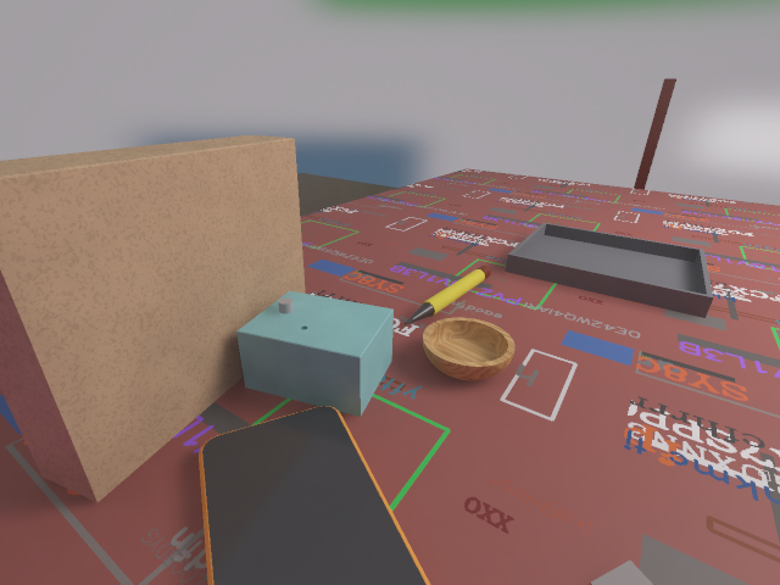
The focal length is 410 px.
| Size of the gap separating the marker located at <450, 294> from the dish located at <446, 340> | 2.4cm |
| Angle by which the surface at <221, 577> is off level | 0° |
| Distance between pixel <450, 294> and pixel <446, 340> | 6.3cm |
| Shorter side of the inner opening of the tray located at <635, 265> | 14.0cm |
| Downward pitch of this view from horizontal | 26° |
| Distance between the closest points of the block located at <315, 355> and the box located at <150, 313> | 0.4cm |
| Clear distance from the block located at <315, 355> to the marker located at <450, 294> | 4.0cm |
